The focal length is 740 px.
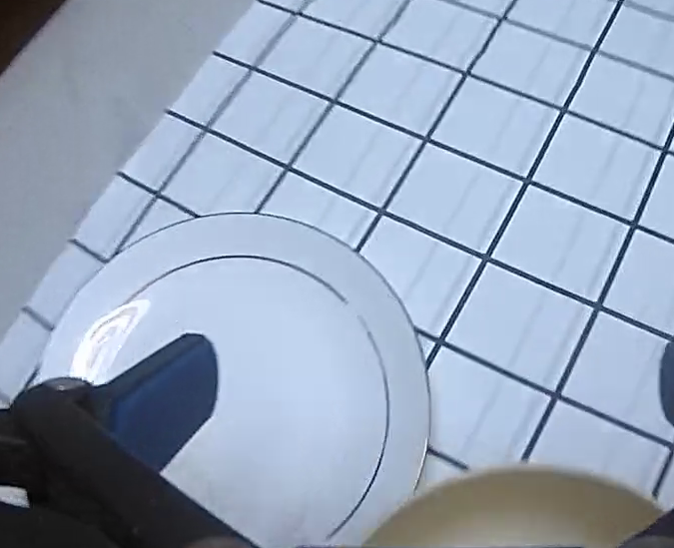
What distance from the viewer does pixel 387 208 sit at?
0.299 m

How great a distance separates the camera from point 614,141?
0.954 feet

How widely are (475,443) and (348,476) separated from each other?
46 mm

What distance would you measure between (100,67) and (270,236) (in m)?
0.146

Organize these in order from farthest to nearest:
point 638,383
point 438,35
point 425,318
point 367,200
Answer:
1. point 438,35
2. point 367,200
3. point 425,318
4. point 638,383

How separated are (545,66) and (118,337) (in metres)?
0.219

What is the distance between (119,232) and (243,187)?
0.060 meters

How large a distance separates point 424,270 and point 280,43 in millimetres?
140

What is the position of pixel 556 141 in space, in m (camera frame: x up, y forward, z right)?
(0.055, 0.296, 0.091)

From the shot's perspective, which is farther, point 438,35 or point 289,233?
point 438,35

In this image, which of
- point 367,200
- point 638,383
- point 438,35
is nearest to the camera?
point 638,383

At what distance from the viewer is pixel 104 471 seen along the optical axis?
0.248 feet

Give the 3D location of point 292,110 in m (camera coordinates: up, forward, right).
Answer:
(0.073, 0.328, -0.021)

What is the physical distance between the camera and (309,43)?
1.127ft

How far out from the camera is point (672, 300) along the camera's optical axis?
25.9cm

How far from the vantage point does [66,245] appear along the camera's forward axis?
1.060 ft

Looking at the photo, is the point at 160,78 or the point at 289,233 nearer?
the point at 289,233

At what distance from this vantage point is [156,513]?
0.223ft

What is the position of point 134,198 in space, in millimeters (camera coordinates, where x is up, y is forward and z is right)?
(32, 325, -92)

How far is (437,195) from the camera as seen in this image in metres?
0.297

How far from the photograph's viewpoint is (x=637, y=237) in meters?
0.272

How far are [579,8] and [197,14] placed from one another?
19.5 centimetres

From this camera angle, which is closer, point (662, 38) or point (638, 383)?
point (638, 383)
